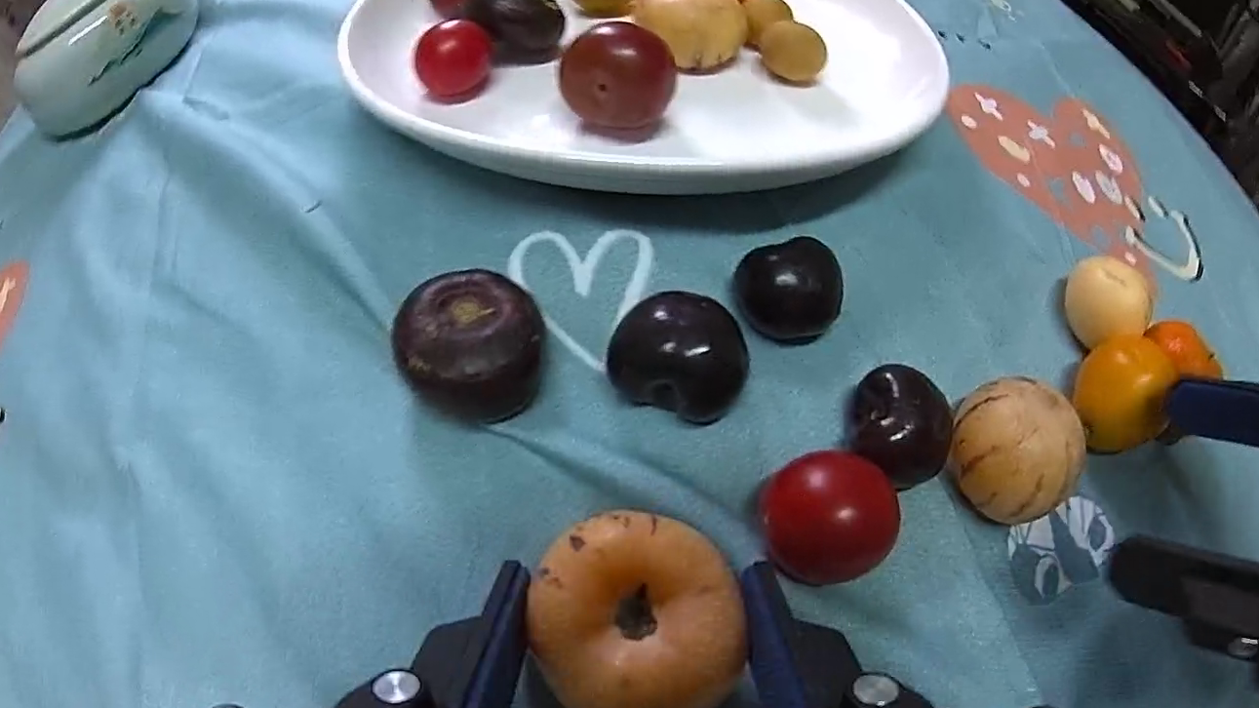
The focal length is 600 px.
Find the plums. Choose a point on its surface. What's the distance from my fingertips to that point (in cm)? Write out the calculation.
Where the fingertips would meet: at (632, 577), depth ≈ 13.1 cm
Plums: at (679, 355), depth ≈ 14.1 cm
Forward = object depth − fingertip depth = 14.1 − 13.1 = 1.0 cm
Right of the fingertips ≈ 1.1 cm
Down from the fingertips ≈ -5.0 cm
Straight-line distance = √(forward² + right² + down²) = √(1.0² + 1.1² + (-5.0)²) = 5.2 cm
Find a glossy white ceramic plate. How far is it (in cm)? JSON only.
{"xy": [869, 97], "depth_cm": 21.0}
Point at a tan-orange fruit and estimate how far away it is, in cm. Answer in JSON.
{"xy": [637, 625], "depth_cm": 10.8}
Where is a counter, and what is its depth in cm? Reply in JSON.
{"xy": [196, 350], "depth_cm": 15.5}
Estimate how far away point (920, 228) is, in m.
0.189
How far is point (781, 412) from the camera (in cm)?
15.9
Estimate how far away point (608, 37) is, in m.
0.163
